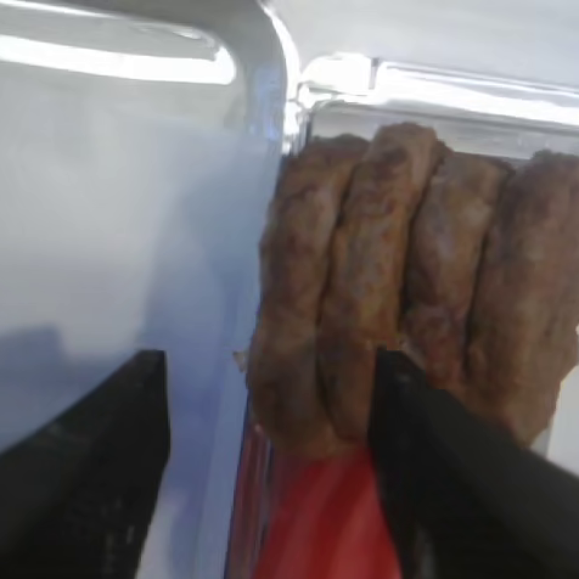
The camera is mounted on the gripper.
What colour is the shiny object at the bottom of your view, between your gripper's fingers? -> It is red.
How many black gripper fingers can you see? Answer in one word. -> Two
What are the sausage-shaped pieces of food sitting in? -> A clear, shiny container
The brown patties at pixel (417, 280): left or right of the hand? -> Looks like right.
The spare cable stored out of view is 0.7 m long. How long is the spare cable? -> 0.7 m
